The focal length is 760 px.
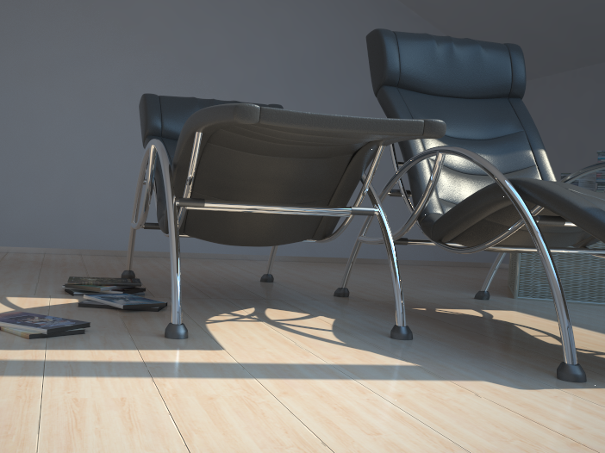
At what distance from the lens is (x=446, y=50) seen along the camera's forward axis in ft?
11.7

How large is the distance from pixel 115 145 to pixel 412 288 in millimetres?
2429

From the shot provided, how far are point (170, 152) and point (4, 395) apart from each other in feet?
6.91

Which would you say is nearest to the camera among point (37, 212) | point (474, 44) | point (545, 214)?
point (545, 214)

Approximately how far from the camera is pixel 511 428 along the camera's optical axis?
1558 mm

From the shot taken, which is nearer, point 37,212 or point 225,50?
point 37,212

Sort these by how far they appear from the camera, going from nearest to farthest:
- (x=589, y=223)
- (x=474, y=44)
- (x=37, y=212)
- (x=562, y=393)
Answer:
(x=562, y=393) < (x=589, y=223) < (x=474, y=44) < (x=37, y=212)

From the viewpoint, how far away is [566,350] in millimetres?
2084

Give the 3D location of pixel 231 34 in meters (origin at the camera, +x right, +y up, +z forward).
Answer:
(-0.53, 1.41, 5.66)

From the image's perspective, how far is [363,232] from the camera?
11.4 ft

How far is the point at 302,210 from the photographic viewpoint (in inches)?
106

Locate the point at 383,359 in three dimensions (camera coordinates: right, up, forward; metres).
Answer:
(0.23, -0.38, 2.19)

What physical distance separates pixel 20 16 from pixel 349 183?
11.0 ft

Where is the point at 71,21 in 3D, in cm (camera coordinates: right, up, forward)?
(-161, 143, 531)

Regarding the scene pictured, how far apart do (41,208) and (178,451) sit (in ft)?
14.3

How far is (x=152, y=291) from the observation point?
3.47m

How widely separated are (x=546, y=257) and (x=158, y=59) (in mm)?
3947

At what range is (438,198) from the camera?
3.09 metres

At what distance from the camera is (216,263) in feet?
17.5

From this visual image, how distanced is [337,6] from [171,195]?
3752 millimetres

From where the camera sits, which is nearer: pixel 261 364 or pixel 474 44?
pixel 261 364

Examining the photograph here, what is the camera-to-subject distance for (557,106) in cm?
582
